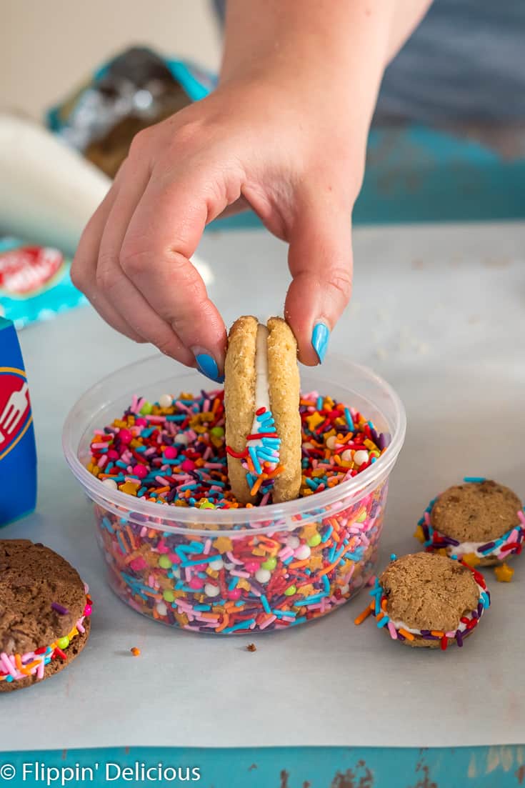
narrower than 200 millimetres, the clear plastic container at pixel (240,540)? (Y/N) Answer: Y
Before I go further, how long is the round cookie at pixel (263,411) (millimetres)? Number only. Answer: 63
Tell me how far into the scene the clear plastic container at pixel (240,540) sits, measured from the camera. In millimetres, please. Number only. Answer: 447
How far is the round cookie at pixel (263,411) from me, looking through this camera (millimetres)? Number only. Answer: 454
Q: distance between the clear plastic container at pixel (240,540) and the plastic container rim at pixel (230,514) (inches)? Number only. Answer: 0.5
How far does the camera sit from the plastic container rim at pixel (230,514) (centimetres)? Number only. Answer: 43.9
